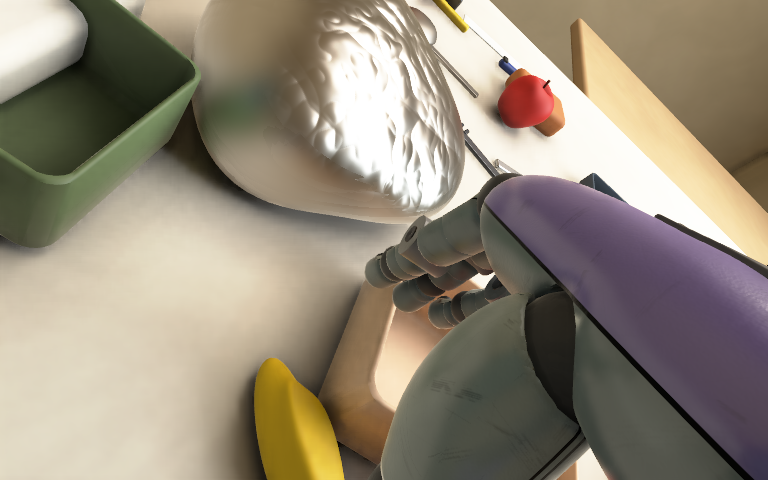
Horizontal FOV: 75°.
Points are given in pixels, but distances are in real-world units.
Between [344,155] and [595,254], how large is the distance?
0.191 m

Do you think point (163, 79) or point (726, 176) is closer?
point (163, 79)

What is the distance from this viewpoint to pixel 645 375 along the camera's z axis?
0.062 metres

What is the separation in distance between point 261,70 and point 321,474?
18.3 cm

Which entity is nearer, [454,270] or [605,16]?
[454,270]

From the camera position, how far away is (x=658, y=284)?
69 millimetres

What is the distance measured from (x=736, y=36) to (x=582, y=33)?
1453mm

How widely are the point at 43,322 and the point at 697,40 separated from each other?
9.490 ft

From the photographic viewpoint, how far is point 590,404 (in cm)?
6.9

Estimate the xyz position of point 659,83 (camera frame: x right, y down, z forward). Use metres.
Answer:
(1.399, -0.794, 2.547)

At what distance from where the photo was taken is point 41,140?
0.728 ft

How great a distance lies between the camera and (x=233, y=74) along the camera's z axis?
0.245m

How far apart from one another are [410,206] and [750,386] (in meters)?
0.250

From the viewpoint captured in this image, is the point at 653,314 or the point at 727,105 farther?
the point at 727,105

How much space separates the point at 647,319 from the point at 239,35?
0.242m

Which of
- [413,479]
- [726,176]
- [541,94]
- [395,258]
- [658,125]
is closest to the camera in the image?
[413,479]

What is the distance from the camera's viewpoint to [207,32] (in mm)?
261

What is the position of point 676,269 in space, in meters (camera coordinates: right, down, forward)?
(0.041, 0.004, 0.070)

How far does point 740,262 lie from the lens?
74mm

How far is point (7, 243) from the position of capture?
0.643 feet

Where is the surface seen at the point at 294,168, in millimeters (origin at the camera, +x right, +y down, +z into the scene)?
(-45, -36, 254)

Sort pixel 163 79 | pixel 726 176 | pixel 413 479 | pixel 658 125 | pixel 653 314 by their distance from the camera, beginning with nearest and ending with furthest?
pixel 653 314 < pixel 413 479 < pixel 163 79 < pixel 658 125 < pixel 726 176

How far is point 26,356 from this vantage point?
0.181 m
